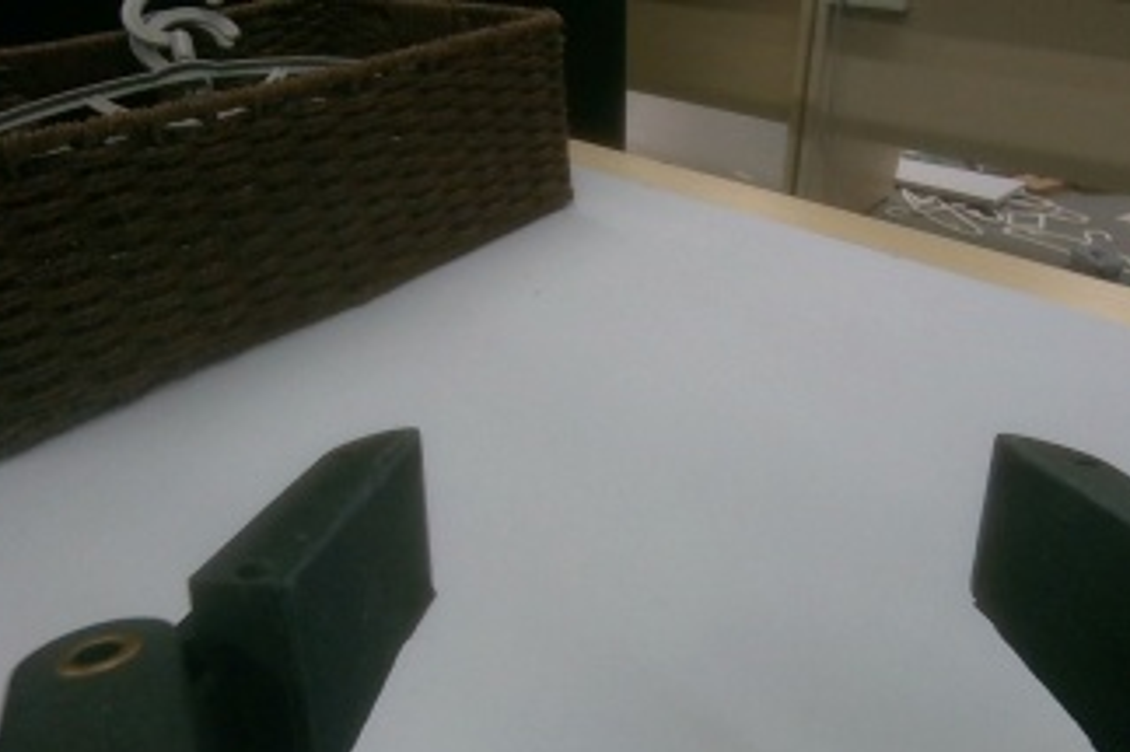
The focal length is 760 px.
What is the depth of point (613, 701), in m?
0.23
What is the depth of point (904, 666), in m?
0.24
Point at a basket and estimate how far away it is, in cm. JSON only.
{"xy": [120, 243], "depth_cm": 32.7}
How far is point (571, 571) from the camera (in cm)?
27.0
